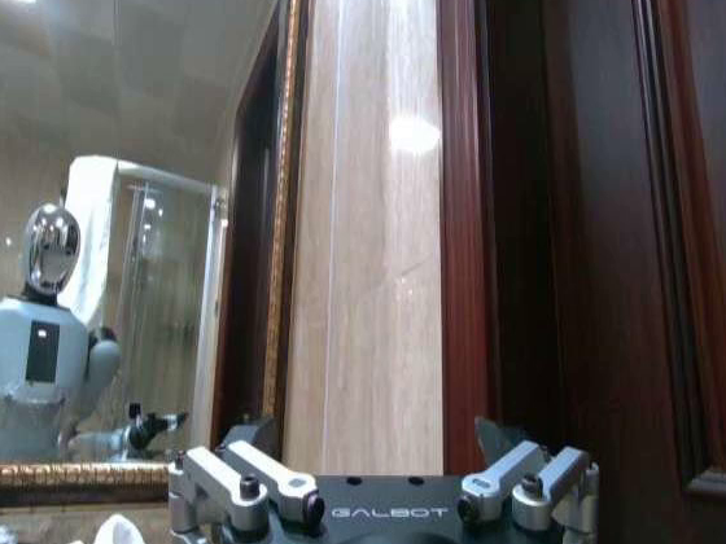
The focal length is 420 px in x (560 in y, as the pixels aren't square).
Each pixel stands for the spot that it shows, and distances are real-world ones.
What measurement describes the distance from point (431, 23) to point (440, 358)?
0.396 metres

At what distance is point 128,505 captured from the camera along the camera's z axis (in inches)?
24.59

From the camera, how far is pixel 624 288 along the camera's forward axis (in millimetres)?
435

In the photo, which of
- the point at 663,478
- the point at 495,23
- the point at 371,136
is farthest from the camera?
the point at 371,136

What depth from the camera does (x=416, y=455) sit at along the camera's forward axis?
1.754 feet

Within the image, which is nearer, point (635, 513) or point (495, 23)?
point (635, 513)

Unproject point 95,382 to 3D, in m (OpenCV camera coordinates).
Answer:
(-0.832, 0.258, 1.284)

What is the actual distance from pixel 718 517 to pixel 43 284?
4.968ft

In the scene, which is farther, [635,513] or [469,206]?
[469,206]

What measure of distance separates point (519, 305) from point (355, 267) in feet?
1.193

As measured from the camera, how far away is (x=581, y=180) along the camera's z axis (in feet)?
1.628

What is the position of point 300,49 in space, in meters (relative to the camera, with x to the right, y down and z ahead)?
(-0.138, -0.367, 0.936)

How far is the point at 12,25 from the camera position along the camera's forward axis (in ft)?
2.704

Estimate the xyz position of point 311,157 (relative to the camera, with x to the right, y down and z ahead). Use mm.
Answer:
(-111, -188, 925)

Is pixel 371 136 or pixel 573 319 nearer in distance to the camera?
pixel 573 319

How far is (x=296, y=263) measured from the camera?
0.847 m

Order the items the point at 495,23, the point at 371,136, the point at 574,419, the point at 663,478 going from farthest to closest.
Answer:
the point at 371,136
the point at 495,23
the point at 574,419
the point at 663,478

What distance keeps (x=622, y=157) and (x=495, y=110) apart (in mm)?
142

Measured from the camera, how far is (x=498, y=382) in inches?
17.27

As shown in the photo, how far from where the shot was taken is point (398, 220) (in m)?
0.670

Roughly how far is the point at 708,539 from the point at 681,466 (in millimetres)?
44

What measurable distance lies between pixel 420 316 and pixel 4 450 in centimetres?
118.5

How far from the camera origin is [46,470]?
582 mm
